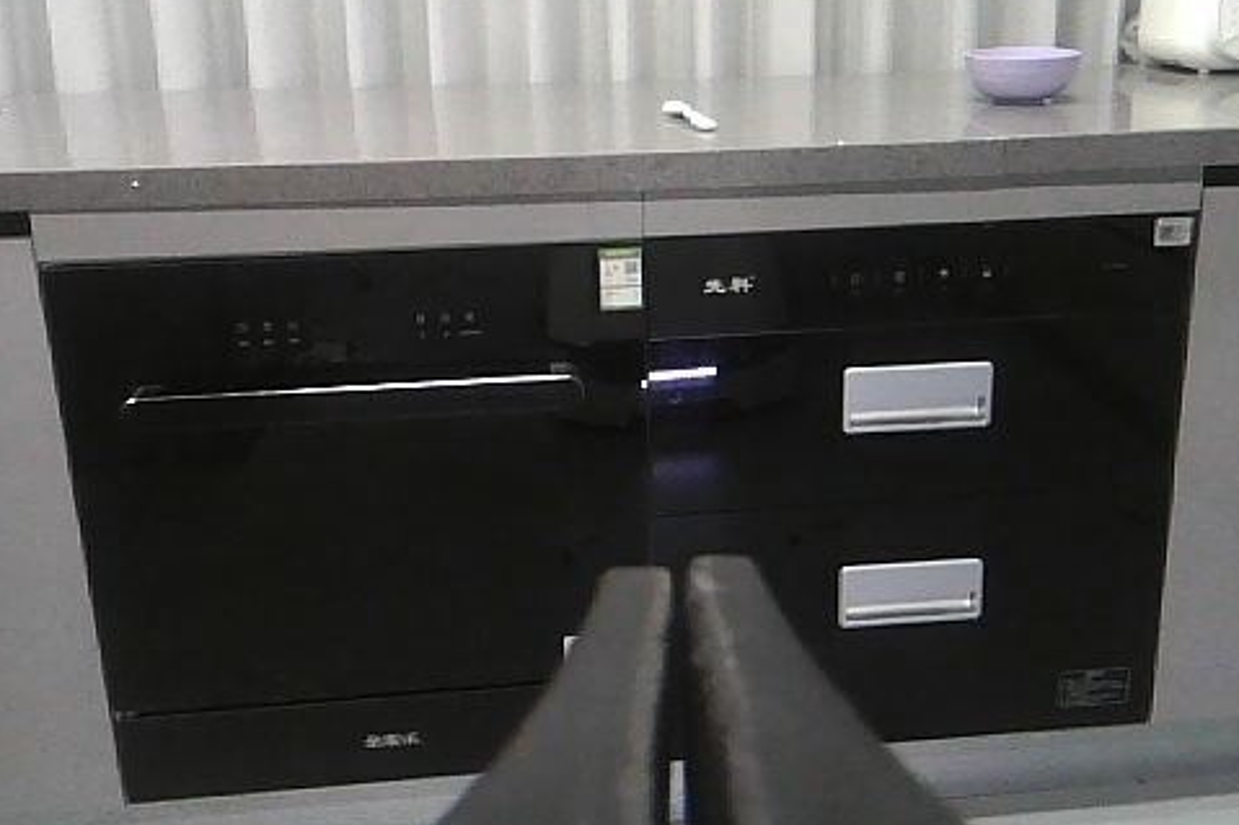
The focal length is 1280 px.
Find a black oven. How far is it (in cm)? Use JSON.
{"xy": [363, 469], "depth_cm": 132.8}
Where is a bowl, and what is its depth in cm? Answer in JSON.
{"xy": [1017, 71], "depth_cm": 148.5}
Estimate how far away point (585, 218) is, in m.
1.29
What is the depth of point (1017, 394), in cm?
140.1
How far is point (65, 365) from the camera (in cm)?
125.9
